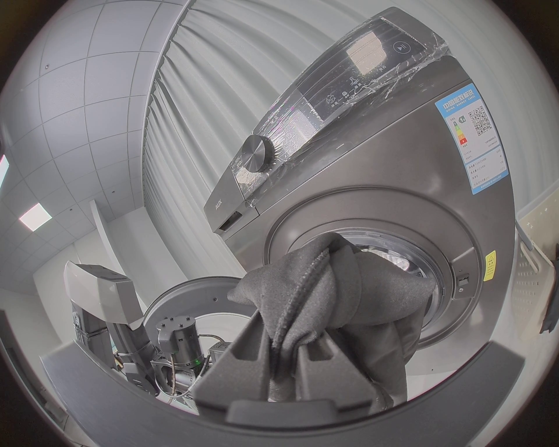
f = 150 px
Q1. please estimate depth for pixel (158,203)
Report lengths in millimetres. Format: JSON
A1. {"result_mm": 2288}

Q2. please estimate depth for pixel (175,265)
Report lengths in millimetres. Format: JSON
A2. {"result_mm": 3063}

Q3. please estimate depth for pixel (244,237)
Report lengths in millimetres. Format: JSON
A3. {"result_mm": 364}

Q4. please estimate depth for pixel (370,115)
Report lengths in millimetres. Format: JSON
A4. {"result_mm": 128}

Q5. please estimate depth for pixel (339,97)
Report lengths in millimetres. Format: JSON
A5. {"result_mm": 132}

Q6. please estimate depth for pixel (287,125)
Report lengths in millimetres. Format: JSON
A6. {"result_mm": 185}

